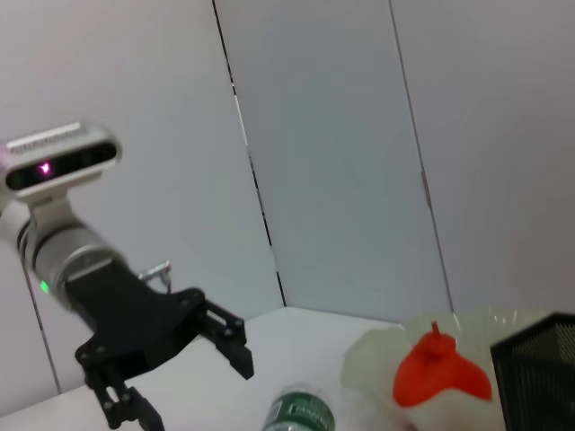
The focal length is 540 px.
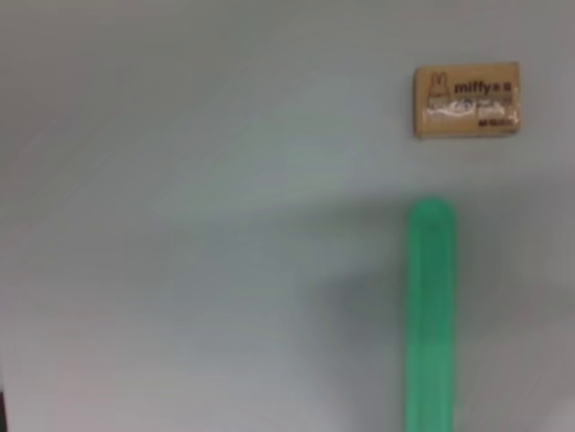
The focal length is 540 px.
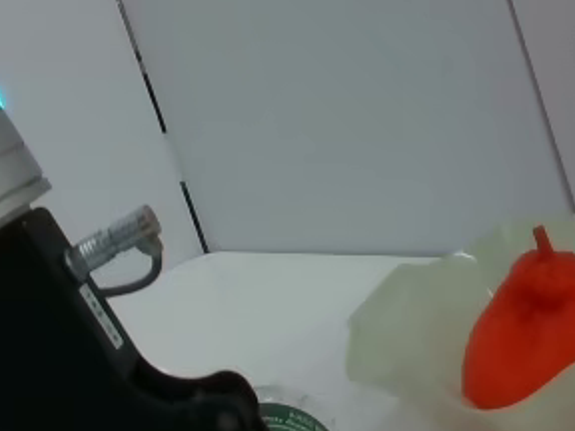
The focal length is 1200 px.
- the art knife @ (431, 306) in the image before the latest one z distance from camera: 18.2 centimetres
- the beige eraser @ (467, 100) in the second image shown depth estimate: 17.6 centimetres
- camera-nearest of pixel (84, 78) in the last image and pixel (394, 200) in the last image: Pixel (394, 200) in the last image
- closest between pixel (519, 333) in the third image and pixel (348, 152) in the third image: Pixel (519, 333) in the third image
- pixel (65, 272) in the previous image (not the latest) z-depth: 19.8 centimetres
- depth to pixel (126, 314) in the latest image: 92.6 centimetres
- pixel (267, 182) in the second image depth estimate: 19.2 centimetres
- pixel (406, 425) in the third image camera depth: 58.1 centimetres
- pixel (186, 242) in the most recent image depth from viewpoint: 103.5 centimetres
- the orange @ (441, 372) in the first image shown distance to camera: 46.5 centimetres
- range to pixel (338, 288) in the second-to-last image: 18.9 centimetres
